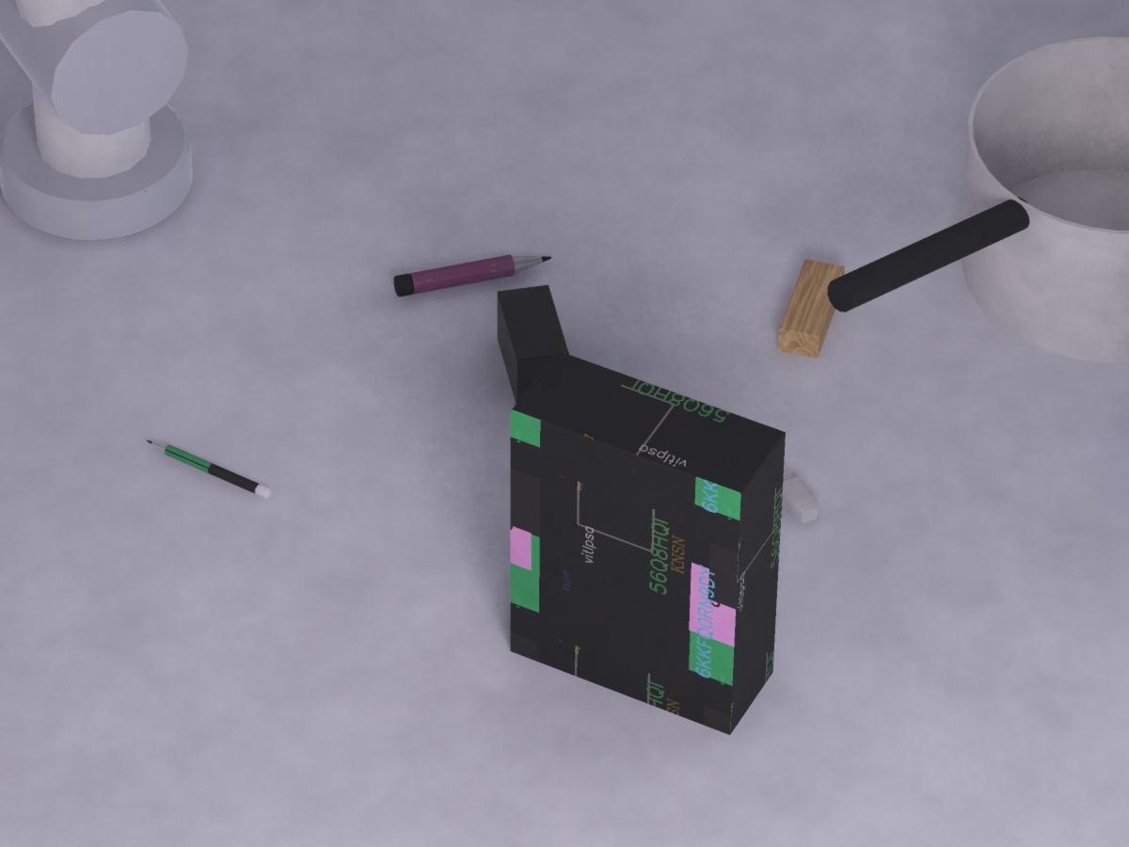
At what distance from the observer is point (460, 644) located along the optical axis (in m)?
3.103

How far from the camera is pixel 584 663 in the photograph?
3.070m

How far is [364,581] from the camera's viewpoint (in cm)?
314.2

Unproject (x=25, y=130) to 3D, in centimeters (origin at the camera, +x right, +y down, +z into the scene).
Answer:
(-36.5, -19.8, 340.2)

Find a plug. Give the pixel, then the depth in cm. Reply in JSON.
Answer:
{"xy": [798, 499], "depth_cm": 317.8}

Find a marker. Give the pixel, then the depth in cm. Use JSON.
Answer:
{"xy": [463, 274], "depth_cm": 333.4}

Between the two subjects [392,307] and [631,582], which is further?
[392,307]

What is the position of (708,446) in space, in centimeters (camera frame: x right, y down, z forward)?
(8.4, 1.3, 293.6)

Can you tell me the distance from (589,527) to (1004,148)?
0.542 metres

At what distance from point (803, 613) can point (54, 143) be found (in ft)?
2.038

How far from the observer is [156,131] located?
3.402 meters

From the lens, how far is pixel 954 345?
3.304 metres

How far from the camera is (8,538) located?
3.167 m

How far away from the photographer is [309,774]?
3023 mm

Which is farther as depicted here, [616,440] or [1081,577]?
[1081,577]

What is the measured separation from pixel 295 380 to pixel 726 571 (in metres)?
0.434

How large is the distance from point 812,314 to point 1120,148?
27.2 cm

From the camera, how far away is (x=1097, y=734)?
305.2 cm
